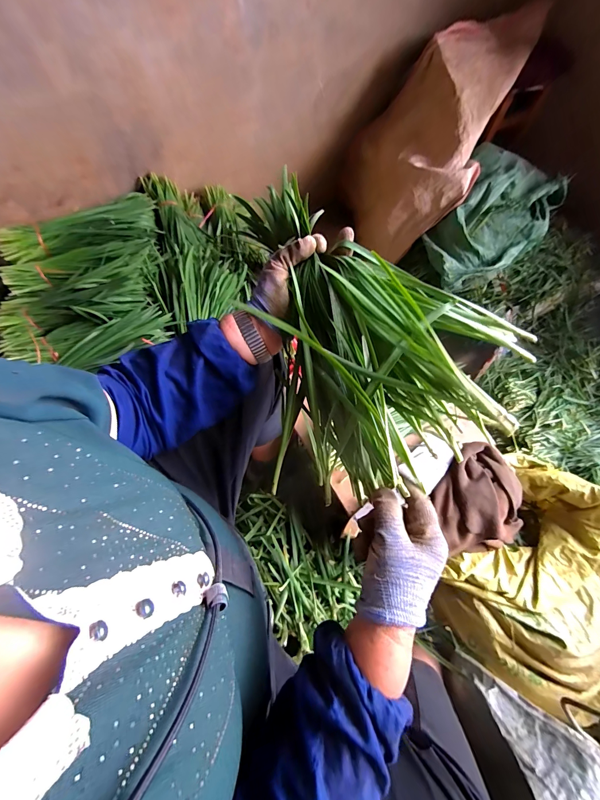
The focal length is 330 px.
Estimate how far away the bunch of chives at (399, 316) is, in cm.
40.1
